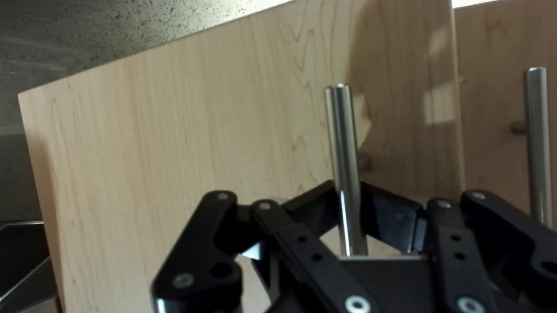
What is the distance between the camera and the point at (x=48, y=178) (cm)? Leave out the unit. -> 32.6
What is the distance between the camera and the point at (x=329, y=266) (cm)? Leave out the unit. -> 8.4
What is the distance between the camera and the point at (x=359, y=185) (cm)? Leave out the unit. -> 14.3
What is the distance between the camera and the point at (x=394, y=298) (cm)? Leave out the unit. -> 8.2
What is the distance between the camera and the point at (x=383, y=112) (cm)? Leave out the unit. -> 16.5
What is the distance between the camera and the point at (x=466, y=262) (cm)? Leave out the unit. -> 8.4
